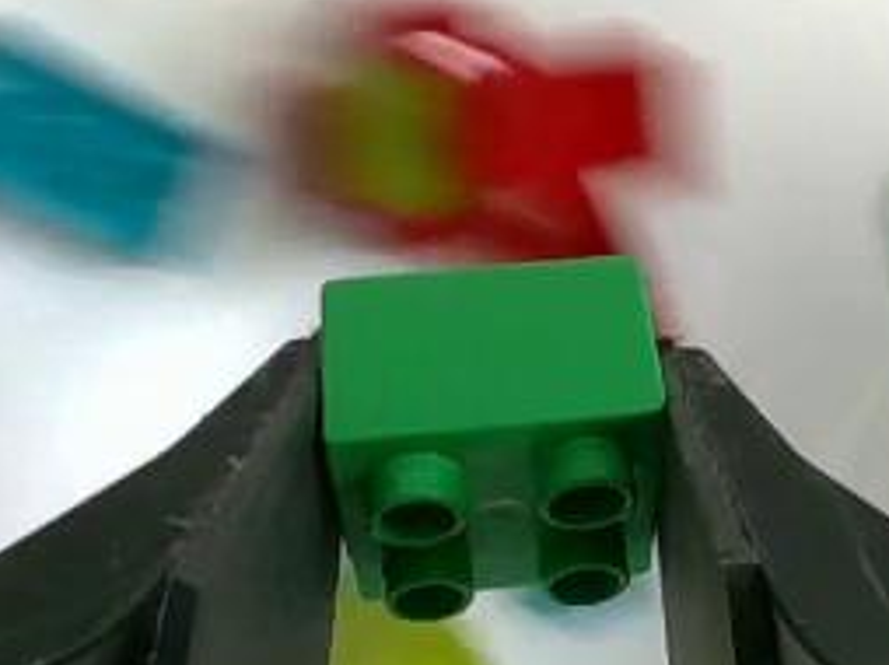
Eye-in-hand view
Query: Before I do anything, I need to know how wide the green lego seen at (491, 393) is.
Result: The green lego seen at (491, 393): about 3.1 centimeters.
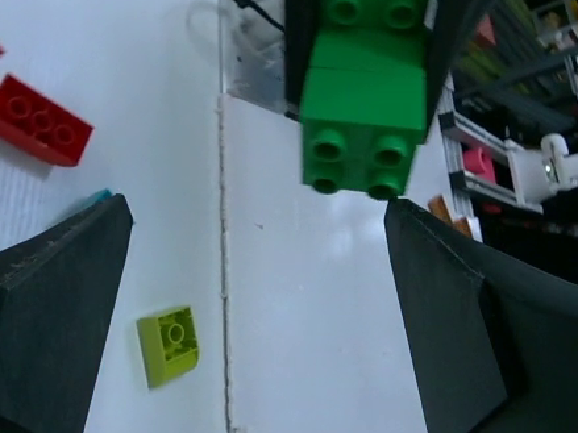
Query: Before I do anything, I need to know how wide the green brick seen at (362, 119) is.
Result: The green brick seen at (362, 119): about 3.2 centimeters.
